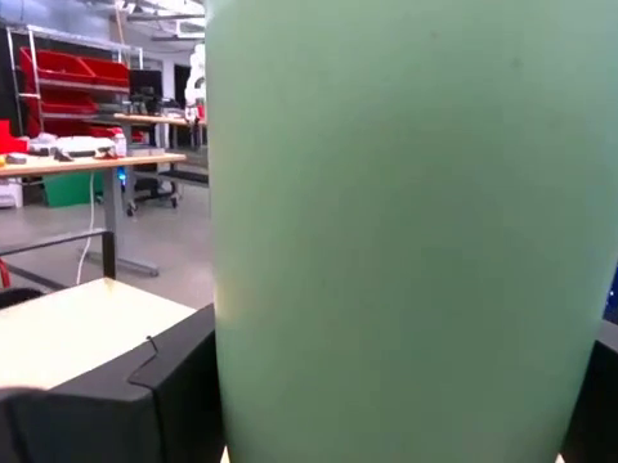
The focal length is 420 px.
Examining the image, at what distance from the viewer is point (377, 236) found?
50 mm

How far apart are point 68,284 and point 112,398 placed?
9.110ft

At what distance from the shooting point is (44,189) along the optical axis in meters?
3.690

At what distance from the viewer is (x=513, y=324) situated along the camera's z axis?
52mm

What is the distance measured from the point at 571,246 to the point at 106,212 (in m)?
3.019

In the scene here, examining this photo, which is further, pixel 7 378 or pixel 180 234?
pixel 180 234

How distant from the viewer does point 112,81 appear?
4277 millimetres

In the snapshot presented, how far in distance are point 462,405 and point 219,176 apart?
0.048 meters

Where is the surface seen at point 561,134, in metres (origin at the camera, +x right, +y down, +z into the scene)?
(0.029, -0.011, 0.046)

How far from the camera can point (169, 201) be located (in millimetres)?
4308

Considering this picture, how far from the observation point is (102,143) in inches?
100.25

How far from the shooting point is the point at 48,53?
3.893 meters

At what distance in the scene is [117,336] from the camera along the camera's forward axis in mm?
208

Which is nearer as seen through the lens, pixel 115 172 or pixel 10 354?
pixel 10 354

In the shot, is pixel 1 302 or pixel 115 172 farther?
pixel 115 172

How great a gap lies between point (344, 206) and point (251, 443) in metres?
0.046

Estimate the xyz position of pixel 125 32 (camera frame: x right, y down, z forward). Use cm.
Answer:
(-211.4, -230.6, 494.2)

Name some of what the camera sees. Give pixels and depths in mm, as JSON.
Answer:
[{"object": "green cup", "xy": [410, 206], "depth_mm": 48}]
